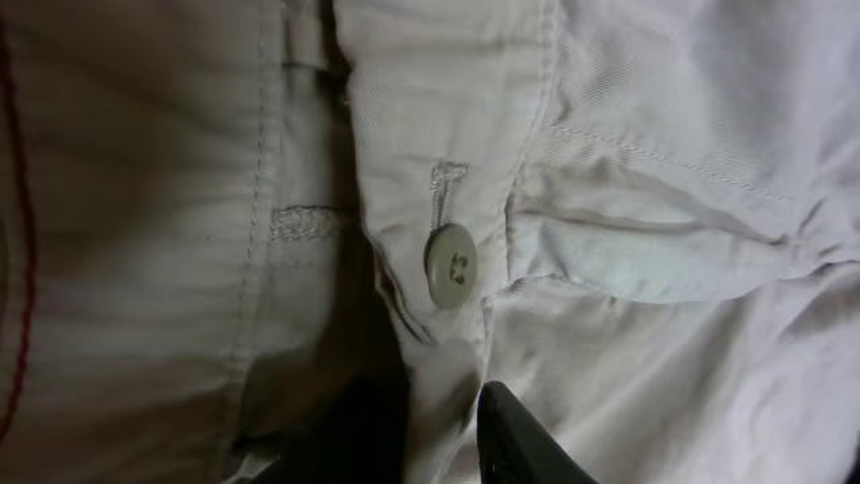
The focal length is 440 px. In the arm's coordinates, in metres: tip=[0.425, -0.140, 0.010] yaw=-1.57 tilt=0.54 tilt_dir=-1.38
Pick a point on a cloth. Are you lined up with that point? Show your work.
Cloth: at (159, 125)
Where the gripper would land: (426, 397)
Error right in the picture ≈ -0.040 m
Error up in the picture ≈ 0.058 m
Picture right, in the arm's axes = (cos(yaw), sin(yaw)) = (cos(-1.57), sin(-1.57)) = (0.001, -1.000)
Picture up, in the arm's axes = (-sin(yaw), cos(yaw)) = (1.000, 0.001)
Move = error right × picture right + error up × picture up = -0.040 × (0.001, -1.000) + 0.058 × (1.000, 0.001) = (0.058, 0.040) m
New position = tip + move = (0.425, -0.140) + (0.058, 0.040) = (0.483, -0.100) m
Distance to move = √(0.058² + 0.040²) = 0.070 m
Lined up (within 0.02 m)? 0.070 ≥ 0.02, so no
